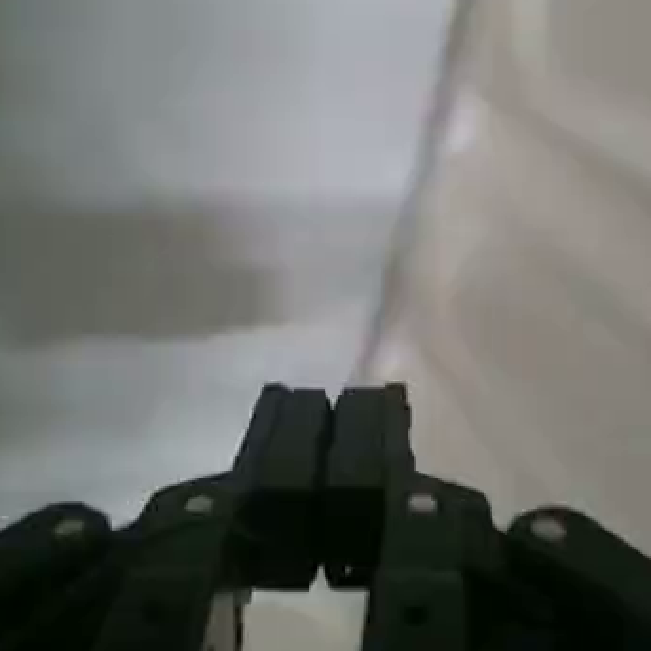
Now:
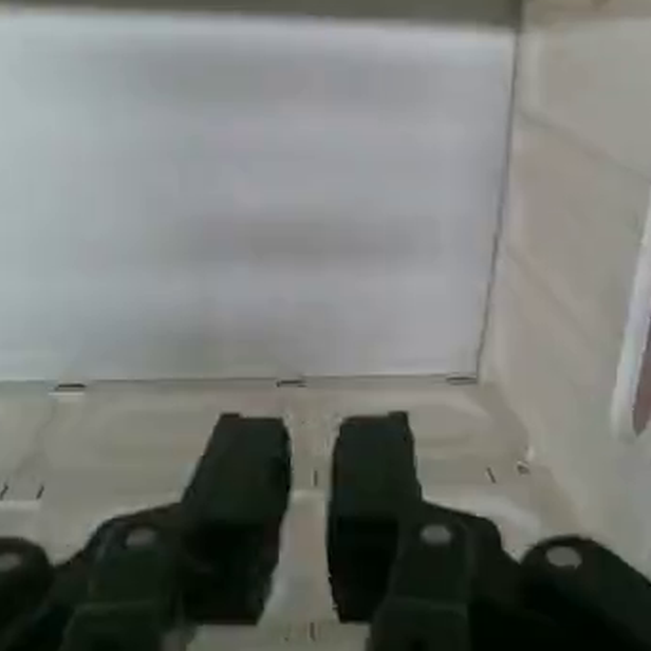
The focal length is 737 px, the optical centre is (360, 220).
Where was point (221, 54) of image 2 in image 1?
out of view
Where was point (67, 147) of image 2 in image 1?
out of view
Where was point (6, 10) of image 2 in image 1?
out of view
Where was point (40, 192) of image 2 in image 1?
out of view
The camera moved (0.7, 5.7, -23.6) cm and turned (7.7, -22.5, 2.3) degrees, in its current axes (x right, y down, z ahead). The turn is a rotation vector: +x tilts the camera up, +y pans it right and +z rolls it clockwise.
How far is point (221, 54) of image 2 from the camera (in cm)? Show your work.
Same point in image 1: out of view, so can't triangulate
Depth: about 37.4 cm
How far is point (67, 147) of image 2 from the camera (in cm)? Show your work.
Same point in image 1: out of view, so can't triangulate
Depth: about 38.0 cm
